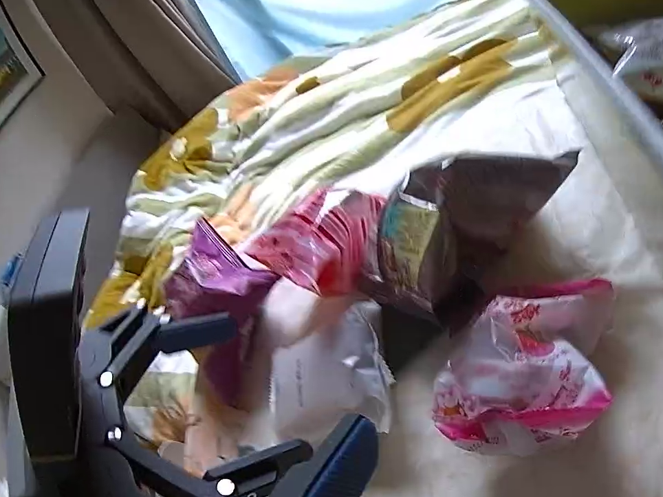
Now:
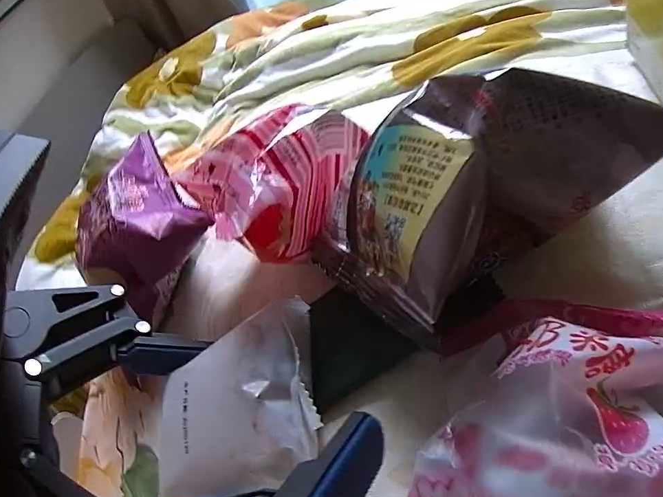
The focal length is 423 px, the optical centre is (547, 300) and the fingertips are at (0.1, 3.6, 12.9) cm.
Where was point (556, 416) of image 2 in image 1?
[494, 342]
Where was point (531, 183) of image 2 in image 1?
[481, 222]
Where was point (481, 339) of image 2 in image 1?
[470, 320]
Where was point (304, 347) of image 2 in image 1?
[379, 332]
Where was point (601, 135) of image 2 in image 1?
[515, 185]
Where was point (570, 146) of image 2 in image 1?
[498, 196]
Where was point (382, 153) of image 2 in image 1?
[392, 221]
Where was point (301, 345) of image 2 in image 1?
[377, 331]
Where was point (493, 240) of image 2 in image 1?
[470, 257]
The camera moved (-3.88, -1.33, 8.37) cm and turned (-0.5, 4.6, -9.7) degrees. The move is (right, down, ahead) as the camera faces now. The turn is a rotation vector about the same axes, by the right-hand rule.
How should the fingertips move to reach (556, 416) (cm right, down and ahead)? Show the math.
Same point in image 1: (494, 342)
Lens distortion: small
Corrected for the turn = (494, 342) rotated by (0.5, -4.6, 9.7) degrees = (453, 326)
Disparity in x = 453 - 556 = -103 px
Pixels from centre = 453 - 547 = -94 px
Depth = (focal length * move right - pixels from centre * move ahead) / disparity = (423 * (-3.88) - (-94) * 8.37) / (-103) = (-1641.24 - (-786.78)) / (-103) = -854.46 / (-103) = 8.3 cm
Right of the camera = (x - centre x) * depth / focal length = (556 - 547) * 8.3 / 423 = 0.2 cm
Down from the camera = (y - centre y) * depth / focal length = (416 - 300) * 8.3 / 423 = 2.3 cm
From the fingertips = (right, down, depth) - fingertips = (0.2, 2.3, 8.3) - (0.1, 3.6, 12.9) = (0.1, -1.3, -4.6) cm
Between the fingers? no
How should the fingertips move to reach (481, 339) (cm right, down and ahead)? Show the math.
Same point in image 1: (470, 320)
Lens distortion: small
Corrected for the turn = (470, 320) rotated by (0.5, -4.6, 9.7) degrees = (432, 300)
Disparity in x = 432 - 481 = -49 px
Pixels from centre = 432 - 547 = -115 px
Depth = (focal length * move right - pixels from centre * move ahead) / disparity = (423 * (-3.88) - (-115) * 8.37) / (-49) = (-1641.24 - (-962.55)) / (-49) = -678.69 / (-49) = 13.9 cm
Right of the camera = (x - centre x) * depth / focal length = (481 - 547) * 13.9 / 423 = -2.2 cm
Down from the camera = (y - centre y) * depth / focal length = (339 - 300) * 13.9 / 423 = 1.3 cm
From the fingertips = (right, down, depth) - fingertips = (-2.2, 1.3, 13.9) - (0.1, 3.6, 12.9) = (-2.3, -2.3, 1.0) cm
Between the fingers? no
